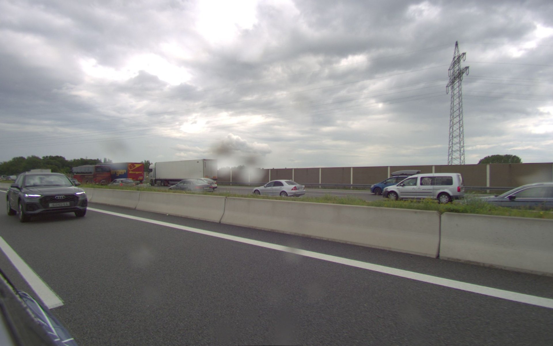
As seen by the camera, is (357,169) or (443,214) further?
(357,169)

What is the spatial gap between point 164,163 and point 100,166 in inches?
425

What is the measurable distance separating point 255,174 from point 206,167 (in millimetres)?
12753

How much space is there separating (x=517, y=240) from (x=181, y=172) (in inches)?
1715

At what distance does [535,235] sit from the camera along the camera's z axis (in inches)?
170

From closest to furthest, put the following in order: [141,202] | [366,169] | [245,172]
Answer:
[141,202], [366,169], [245,172]

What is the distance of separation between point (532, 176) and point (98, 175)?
54.2 meters

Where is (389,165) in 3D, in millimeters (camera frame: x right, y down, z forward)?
(14641, -736, 35833)

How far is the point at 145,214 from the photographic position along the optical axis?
11.3m

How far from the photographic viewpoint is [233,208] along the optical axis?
870 cm

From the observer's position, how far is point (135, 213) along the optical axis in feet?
38.4

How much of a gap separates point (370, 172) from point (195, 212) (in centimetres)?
3168

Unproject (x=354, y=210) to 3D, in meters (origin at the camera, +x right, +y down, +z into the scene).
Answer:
(1.78, 0.80, 6.20)

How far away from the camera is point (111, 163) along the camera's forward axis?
49.6 meters

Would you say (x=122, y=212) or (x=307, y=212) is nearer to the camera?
(x=307, y=212)

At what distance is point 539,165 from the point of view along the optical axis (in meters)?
26.9

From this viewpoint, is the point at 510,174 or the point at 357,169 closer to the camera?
the point at 510,174

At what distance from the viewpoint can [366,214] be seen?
5.97 m

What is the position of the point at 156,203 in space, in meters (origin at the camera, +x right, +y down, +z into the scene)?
(-4.73, 1.26, 11.78)

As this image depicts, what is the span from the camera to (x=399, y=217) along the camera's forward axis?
556cm

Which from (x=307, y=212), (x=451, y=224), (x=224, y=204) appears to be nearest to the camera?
(x=451, y=224)

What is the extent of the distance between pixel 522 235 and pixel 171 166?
152ft

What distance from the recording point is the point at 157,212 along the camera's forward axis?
1135 centimetres
